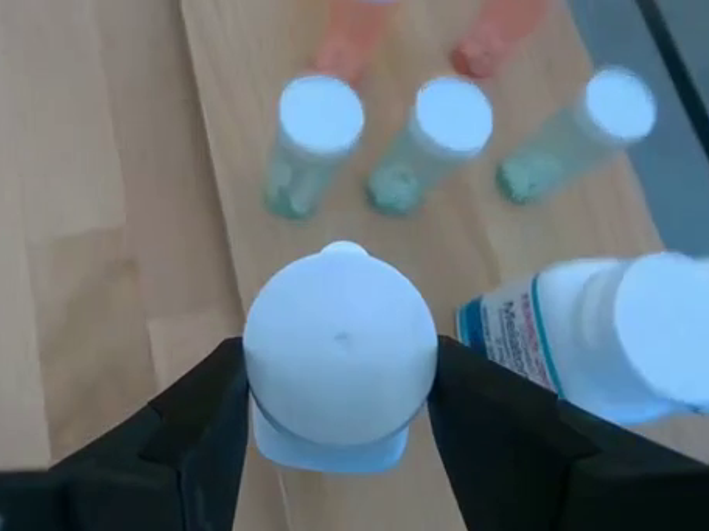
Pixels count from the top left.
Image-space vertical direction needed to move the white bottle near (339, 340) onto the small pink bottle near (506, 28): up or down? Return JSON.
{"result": "up"}

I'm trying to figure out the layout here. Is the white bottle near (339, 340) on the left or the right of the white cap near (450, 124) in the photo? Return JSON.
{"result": "left"}

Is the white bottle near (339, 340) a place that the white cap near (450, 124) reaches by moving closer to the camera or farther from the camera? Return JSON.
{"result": "closer"}

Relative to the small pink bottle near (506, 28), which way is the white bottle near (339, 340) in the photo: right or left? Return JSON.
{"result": "left"}

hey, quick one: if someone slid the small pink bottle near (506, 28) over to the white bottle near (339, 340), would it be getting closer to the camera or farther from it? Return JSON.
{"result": "closer"}

